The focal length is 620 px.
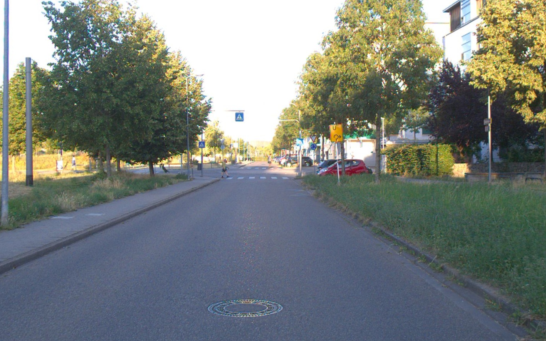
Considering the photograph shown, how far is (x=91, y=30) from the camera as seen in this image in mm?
28806

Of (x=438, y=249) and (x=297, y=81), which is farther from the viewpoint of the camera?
(x=297, y=81)

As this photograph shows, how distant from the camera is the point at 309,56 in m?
37.9

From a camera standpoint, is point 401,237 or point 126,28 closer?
point 401,237

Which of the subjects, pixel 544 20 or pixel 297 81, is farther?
pixel 297 81

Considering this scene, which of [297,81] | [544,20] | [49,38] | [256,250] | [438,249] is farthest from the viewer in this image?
[297,81]

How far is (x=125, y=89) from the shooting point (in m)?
26.4

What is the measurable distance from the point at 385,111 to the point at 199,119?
23.3 meters

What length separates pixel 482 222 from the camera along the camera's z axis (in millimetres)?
8510

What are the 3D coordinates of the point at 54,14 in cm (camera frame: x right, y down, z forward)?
(-958, -654, 2721)

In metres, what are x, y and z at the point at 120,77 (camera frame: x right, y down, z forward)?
(-7.22, -4.21, 29.43)

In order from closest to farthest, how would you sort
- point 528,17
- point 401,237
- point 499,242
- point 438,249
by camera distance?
1. point 499,242
2. point 438,249
3. point 401,237
4. point 528,17

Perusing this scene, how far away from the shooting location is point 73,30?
85.6 ft

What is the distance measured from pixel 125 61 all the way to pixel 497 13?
16059mm

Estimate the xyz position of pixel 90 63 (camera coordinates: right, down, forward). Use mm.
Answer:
(-7467, -4165, 25414)

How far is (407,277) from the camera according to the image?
8.31m

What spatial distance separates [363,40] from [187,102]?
71.9ft

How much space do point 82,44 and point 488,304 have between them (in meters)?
23.0

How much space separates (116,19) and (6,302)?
21762 millimetres

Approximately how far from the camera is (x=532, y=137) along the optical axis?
4006 cm

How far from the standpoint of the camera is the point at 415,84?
2453 centimetres

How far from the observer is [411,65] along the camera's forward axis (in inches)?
1005

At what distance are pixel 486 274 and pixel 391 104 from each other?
1973 cm
